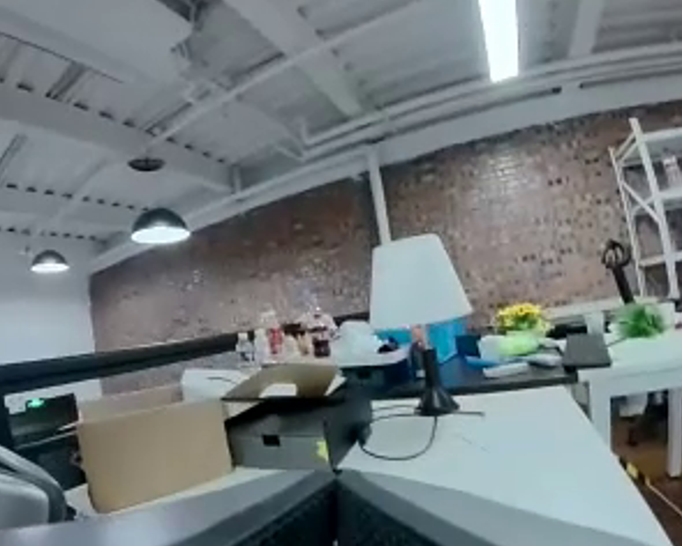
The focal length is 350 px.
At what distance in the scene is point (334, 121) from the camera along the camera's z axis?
11.543 feet

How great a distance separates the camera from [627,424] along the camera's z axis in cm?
173.6

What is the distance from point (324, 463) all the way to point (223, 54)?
9.283ft

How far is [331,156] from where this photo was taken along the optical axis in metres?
3.54

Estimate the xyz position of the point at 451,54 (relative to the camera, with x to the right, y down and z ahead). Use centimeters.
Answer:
(94.6, -189.4, 269.8)

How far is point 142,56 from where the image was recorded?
1803 mm

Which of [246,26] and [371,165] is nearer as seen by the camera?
[246,26]

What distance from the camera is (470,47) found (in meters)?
2.61

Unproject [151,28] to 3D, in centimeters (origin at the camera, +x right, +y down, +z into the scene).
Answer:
(-105.6, -138.5, 162.1)

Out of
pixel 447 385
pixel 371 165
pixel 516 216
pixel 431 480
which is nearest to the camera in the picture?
pixel 431 480

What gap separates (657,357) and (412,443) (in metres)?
0.72

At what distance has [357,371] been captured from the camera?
3.580ft

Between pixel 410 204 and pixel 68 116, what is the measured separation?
3141 millimetres

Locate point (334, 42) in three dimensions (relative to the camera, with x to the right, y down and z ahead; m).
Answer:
(-0.043, -1.431, 1.975)

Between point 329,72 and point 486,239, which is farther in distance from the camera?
point 486,239

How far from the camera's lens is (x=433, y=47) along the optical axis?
8.512 feet

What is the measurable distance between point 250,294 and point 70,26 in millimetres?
3176

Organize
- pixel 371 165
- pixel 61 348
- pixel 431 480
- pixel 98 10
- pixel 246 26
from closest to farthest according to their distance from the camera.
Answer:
pixel 431 480
pixel 98 10
pixel 246 26
pixel 371 165
pixel 61 348

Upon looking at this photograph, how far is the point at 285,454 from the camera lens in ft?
1.67

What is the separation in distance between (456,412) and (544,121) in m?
3.15

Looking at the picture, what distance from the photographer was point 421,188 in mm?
3288

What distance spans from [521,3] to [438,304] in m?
2.77

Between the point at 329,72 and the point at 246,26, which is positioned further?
the point at 329,72
